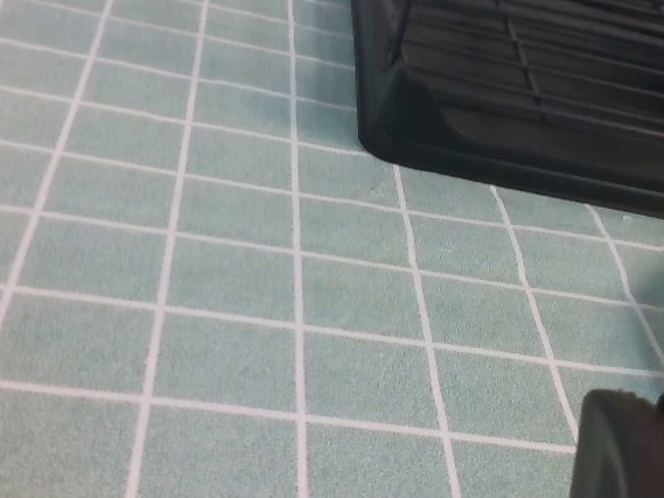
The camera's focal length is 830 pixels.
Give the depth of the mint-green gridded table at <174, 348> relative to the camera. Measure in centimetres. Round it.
That's 30cm.
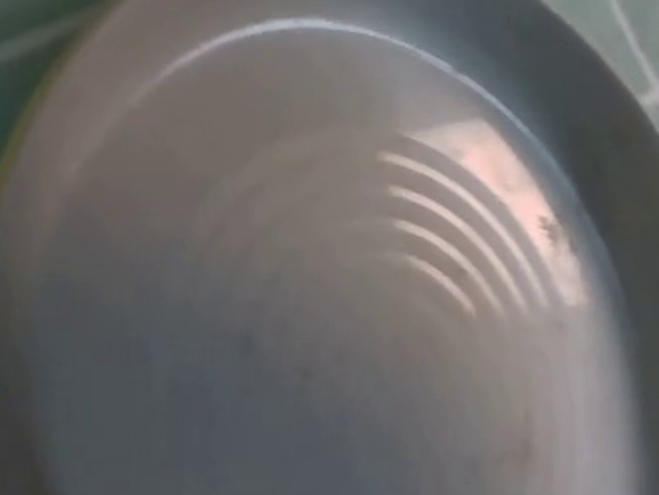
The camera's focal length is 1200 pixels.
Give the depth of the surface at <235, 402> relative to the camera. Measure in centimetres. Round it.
That's 22cm.
